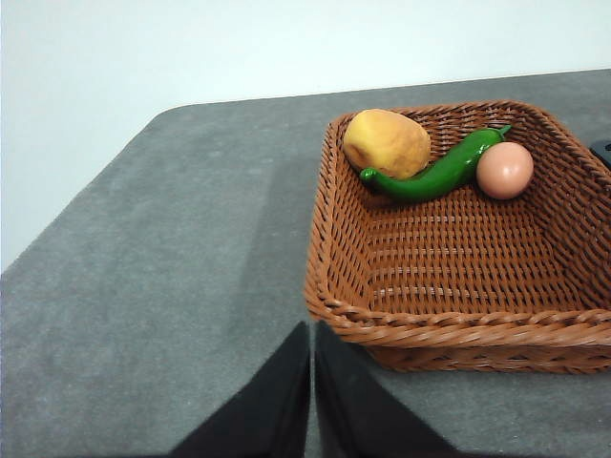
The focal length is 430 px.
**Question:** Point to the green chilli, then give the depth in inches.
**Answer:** (434, 172), 14.5 in

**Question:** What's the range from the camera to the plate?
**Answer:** I can't find the plate in this picture.

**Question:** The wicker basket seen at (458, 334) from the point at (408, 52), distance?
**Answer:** 22.7 in.

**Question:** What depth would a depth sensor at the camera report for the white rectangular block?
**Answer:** I don't see the white rectangular block anywhere in the frame.

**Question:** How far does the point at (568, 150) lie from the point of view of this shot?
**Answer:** 12.8 in.

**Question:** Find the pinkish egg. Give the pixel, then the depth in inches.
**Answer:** (505, 169), 13.6 in

